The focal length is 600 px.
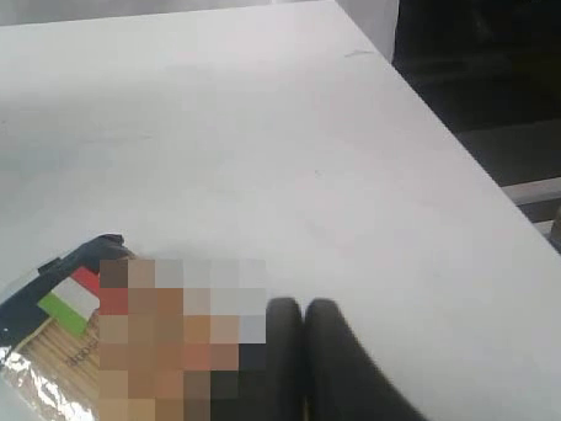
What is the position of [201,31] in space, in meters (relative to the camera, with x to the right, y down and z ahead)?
(-0.089, -0.200, 0.674)

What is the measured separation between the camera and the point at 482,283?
1.196 feet

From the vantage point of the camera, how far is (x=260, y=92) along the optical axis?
0.560 m

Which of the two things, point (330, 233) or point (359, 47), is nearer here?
point (330, 233)

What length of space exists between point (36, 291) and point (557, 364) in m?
0.279

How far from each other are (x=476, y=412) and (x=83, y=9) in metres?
0.684

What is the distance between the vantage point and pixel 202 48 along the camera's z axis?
63.7cm

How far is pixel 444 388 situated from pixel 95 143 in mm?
327

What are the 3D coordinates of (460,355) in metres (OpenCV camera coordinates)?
(0.095, 0.076, 0.324)

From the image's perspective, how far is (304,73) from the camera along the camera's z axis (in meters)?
0.593

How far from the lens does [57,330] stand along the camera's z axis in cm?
31.4

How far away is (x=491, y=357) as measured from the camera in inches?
12.71

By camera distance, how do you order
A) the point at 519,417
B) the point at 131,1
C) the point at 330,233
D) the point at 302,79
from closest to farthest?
the point at 519,417 → the point at 330,233 → the point at 302,79 → the point at 131,1

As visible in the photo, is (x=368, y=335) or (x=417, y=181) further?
(x=417, y=181)

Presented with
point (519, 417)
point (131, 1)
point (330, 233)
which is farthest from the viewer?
point (131, 1)

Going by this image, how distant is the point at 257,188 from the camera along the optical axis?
44.1 cm

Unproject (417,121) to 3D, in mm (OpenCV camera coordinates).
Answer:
(118, -77, 517)

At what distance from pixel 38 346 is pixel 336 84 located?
0.368 m

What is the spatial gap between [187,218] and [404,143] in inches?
7.45

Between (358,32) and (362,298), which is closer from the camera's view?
(362,298)

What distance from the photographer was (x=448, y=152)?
1.570ft

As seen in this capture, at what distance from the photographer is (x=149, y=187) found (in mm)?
443

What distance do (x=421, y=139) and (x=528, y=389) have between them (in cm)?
23.8
